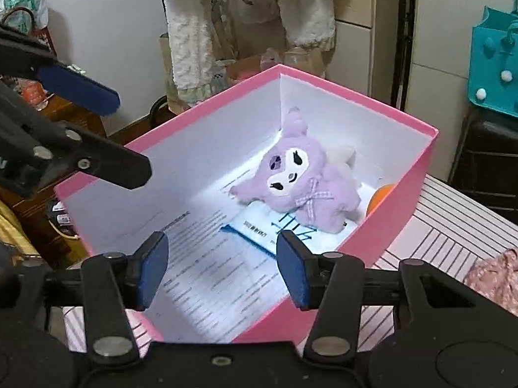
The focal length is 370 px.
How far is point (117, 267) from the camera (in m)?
0.100
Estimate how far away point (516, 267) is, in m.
0.237
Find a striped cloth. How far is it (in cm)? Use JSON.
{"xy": [450, 230], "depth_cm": 33.0}
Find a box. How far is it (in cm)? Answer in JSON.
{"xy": [222, 291], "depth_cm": 31.8}
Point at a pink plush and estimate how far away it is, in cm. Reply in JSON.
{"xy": [296, 179], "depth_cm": 33.3}
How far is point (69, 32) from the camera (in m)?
1.227
